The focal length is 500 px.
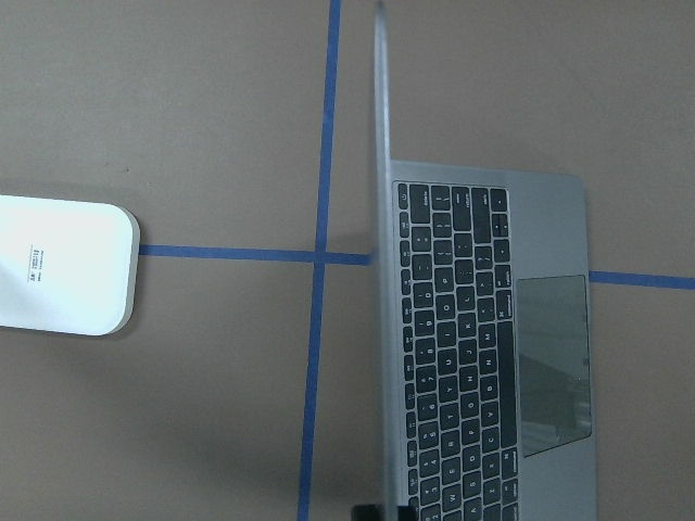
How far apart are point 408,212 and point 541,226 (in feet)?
0.415

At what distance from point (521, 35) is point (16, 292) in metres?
0.509

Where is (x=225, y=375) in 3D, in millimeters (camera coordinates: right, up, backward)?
(-110, -102, -455)

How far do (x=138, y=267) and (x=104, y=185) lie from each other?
84 millimetres

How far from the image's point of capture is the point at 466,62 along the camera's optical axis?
17.76 inches

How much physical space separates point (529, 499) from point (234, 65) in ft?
1.495

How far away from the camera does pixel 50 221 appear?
0.456m

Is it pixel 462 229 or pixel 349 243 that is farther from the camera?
pixel 349 243

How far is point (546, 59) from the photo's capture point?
0.446 metres

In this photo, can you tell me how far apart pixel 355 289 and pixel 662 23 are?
358mm

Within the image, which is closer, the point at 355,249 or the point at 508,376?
the point at 508,376

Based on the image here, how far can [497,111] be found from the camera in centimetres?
44.8

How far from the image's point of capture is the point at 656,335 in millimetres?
431

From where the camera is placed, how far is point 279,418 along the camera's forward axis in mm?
450

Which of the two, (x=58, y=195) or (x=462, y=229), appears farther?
(x=58, y=195)

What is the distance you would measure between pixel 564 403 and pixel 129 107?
1.538 feet

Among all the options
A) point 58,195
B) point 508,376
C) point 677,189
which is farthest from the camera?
point 58,195

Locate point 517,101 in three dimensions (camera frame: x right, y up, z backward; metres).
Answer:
(0.151, 0.143, -0.447)

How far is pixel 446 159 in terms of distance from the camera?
0.449 metres

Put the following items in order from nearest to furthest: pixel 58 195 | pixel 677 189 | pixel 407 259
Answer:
1. pixel 407 259
2. pixel 677 189
3. pixel 58 195

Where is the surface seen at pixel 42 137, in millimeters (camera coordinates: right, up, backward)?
(-288, 119, -475)

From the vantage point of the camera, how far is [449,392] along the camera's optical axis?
387 millimetres

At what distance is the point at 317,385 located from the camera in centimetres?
44.9
